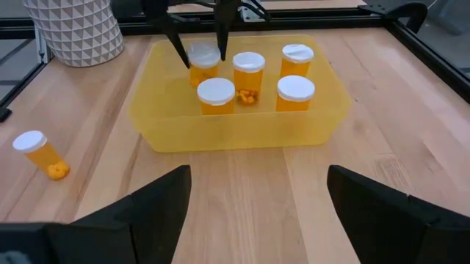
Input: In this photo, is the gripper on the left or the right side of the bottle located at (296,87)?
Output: Left.
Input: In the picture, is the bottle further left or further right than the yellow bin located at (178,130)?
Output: Right.
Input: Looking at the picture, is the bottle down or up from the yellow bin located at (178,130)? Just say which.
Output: Up.
